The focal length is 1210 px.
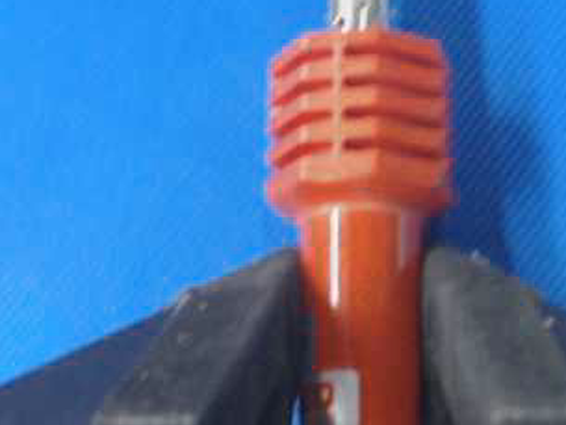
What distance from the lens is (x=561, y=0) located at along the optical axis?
0.167 meters

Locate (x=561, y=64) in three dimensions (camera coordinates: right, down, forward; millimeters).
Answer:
(38, -20, 164)

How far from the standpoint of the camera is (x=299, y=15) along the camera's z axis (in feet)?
0.591

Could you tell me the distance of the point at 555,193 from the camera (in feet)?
0.517

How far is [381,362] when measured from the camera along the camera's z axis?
14.9cm

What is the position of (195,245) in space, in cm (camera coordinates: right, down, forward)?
(-1.2, 0.5, 17.3)

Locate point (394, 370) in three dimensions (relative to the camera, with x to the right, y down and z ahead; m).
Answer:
(0.014, 0.020, 0.149)

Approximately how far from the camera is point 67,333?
0.175 meters

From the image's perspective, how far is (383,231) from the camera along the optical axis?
0.499ft

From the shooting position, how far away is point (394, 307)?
15.1cm

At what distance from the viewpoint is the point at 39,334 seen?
0.580 feet

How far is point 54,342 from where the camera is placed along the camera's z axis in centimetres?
17.6
